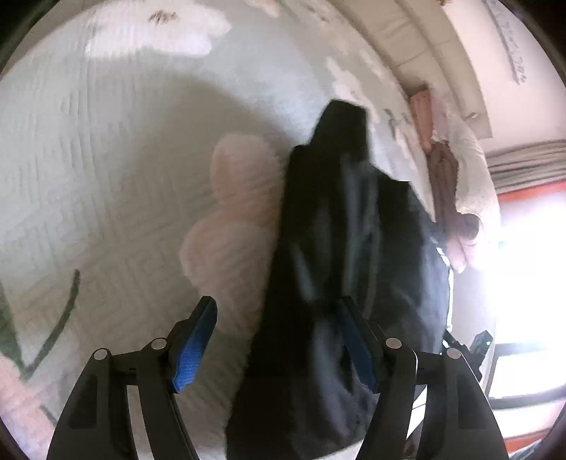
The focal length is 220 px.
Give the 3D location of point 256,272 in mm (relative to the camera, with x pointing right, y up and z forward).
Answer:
(-18, -25, 172)

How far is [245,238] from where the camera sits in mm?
170

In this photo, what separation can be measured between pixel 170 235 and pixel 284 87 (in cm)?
23.2

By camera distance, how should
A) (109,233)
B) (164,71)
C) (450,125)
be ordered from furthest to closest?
(450,125), (164,71), (109,233)

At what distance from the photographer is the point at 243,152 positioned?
0.590 ft

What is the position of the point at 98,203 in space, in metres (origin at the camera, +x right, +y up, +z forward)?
(-0.115, 0.024, 0.101)

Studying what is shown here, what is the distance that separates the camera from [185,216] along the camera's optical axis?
5.57 inches

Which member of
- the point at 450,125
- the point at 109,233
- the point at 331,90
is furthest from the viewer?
the point at 450,125

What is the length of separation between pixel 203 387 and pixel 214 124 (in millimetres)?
213

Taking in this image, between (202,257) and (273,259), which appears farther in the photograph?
(273,259)

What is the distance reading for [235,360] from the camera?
14.8 cm

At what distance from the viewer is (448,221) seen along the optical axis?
73.7 centimetres

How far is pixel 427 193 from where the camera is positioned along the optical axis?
70.6 cm

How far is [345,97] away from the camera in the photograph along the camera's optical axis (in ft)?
1.127

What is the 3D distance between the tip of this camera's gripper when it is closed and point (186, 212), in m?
0.086

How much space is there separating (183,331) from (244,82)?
0.782ft

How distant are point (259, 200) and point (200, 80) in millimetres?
135

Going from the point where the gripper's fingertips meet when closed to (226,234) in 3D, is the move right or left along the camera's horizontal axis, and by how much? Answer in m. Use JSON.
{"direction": "left", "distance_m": 0.040}

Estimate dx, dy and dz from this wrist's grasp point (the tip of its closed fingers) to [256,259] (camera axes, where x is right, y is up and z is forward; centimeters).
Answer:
(-1.8, 2.0, 4.4)

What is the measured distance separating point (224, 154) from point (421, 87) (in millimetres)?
1618

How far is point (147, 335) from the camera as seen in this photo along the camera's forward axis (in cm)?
11.2

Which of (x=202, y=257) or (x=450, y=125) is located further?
(x=450, y=125)

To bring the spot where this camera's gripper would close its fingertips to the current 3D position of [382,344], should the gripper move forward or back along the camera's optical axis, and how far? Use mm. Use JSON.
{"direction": "back", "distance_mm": 59}

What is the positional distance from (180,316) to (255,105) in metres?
0.208

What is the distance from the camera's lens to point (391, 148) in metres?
0.458

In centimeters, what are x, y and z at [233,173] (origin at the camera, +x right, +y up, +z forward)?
(-3.8, 5.6, 17.1)
